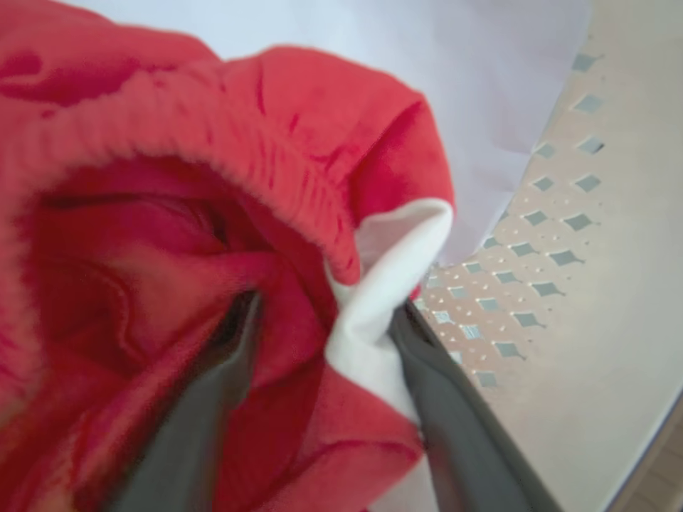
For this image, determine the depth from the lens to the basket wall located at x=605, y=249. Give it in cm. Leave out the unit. 11.0
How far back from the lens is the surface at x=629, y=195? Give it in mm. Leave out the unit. 108
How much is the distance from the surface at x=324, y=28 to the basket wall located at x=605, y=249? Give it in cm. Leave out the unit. 12.4
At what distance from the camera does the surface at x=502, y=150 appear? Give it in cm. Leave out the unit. 14.1
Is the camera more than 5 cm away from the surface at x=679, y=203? Yes.
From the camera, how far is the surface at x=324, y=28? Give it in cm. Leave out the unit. 13.5
